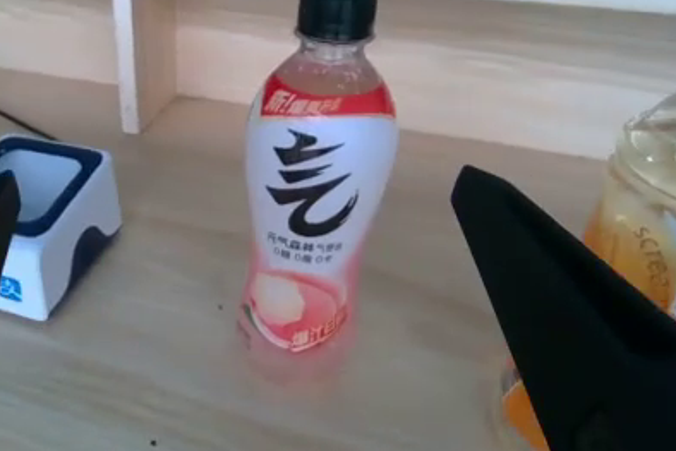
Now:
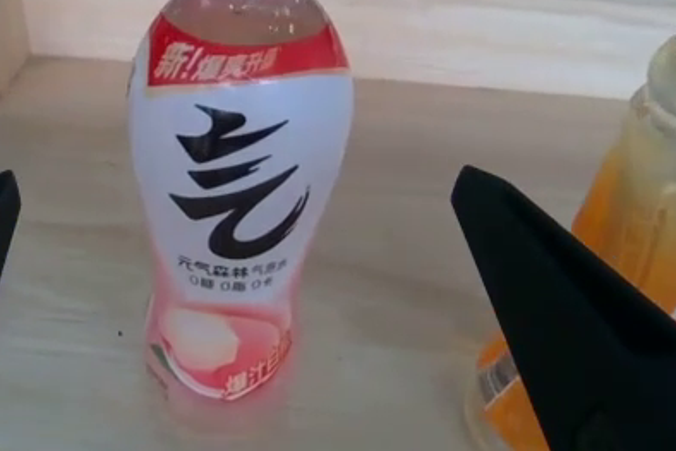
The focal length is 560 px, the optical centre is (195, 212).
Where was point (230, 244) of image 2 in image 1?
[302, 224]
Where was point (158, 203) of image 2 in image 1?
[258, 192]
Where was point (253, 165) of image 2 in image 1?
[320, 170]
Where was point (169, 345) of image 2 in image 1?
[254, 303]
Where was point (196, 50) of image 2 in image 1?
[291, 96]
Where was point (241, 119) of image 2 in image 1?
[314, 139]
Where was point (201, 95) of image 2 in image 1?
[292, 122]
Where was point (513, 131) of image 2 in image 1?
[599, 196]
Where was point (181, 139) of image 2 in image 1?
[276, 149]
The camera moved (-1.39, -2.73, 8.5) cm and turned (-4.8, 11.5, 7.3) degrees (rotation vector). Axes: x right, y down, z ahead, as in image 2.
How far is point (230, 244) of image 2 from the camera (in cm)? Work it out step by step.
Same point in image 1: (302, 224)
Lens distortion: small
Without the rotation = (302, 224) rotated by (4.8, -11.5, -7.3) degrees = (186, 171)
Disparity in y = 171 - 244 = -73 px
Pixels from centre = 171 - 212 = -41 px
Depth = (focal length * move down - pixels from centre * move ahead) / disparity = (560 * (-2.73) - (-41) * 8.5) / (-73) = (-1528.8 - (-348.5)) / (-73) = -1180.3 / (-73) = 16.2 cm
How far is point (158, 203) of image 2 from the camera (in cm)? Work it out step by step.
Same point in image 1: (258, 192)
Lens distortion: small
Without the rotation = (258, 192) rotated by (4.8, -11.5, -7.3) degrees = (139, 144)
Disparity in y = 144 - 203 = -59 px
Pixels from centre = 144 - 212 = -68 px
Depth = (focal length * move down - pixels from centre * move ahead) / disparity = (560 * (-2.73) - (-68) * 8.5) / (-59) = (-1528.8 - (-578)) / (-59) = -950.8 / (-59) = 16.1 cm
